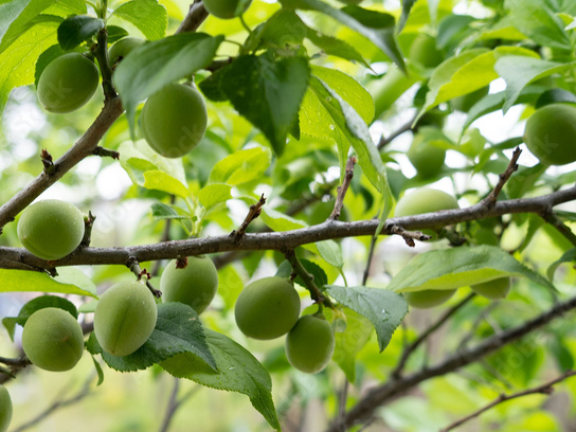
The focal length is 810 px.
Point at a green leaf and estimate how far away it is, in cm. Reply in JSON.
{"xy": [461, 268], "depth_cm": 33.3}
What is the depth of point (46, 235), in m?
0.30
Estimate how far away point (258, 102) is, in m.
0.25
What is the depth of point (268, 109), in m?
0.25
